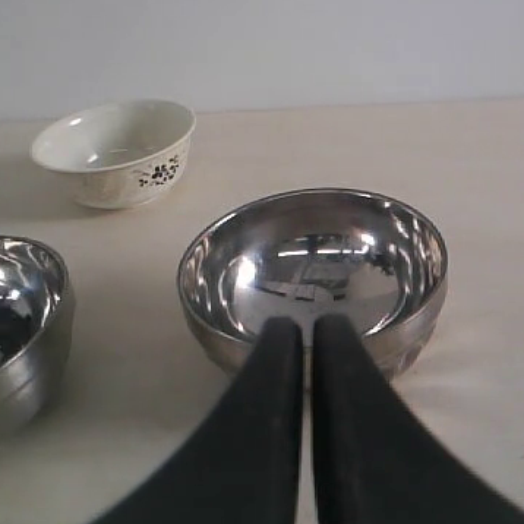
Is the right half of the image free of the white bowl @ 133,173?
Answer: yes
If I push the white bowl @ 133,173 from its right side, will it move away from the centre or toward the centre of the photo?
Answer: away from the centre
